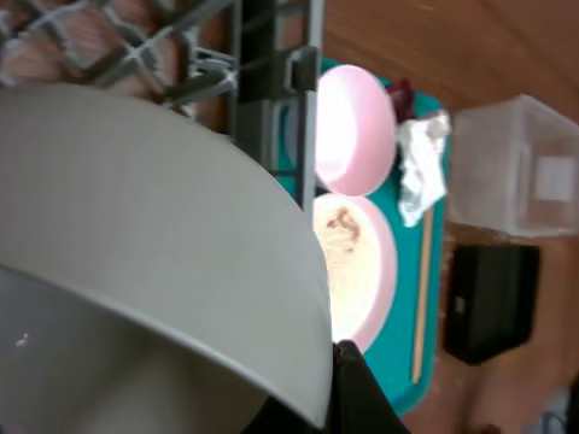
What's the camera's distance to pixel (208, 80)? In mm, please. About 243 mm.
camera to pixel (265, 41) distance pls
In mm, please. About 293 mm.
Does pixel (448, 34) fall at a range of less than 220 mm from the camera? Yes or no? No.
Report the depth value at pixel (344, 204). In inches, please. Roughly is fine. About 16 in.
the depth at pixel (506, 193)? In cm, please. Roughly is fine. About 48 cm.
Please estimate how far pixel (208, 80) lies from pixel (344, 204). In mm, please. About 206 mm.
